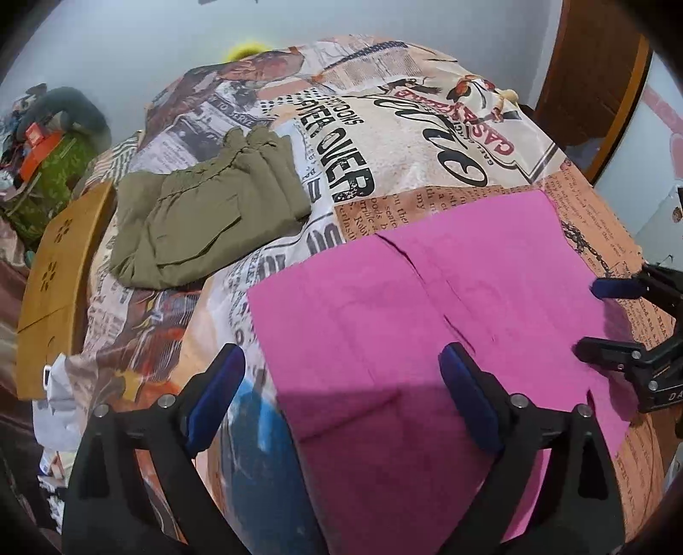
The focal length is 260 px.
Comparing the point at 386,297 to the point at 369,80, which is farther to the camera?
the point at 369,80

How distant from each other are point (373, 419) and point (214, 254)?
0.214m

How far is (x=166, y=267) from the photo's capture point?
0.243 meters

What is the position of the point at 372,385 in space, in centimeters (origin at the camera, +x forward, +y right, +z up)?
(10.8, 1.3, -4.8)

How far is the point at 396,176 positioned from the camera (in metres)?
0.235

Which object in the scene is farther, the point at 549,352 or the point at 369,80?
the point at 369,80

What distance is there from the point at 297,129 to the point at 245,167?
0.100 m

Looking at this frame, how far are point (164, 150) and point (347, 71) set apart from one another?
392 mm

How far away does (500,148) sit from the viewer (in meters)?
0.293

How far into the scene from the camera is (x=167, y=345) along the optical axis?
219mm

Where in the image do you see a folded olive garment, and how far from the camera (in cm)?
(205, 217), 25.5 cm

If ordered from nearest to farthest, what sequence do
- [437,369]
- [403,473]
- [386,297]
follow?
[403,473], [437,369], [386,297]

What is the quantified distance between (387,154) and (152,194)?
1.031 ft

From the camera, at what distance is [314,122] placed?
30.6cm

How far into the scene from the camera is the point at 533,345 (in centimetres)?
11.6

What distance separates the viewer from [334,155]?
26.0 centimetres

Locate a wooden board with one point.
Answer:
(56, 278)

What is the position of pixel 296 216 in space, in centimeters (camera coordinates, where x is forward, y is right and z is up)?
(22.9, -4.2, 5.3)

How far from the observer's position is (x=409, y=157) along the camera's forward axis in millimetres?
241
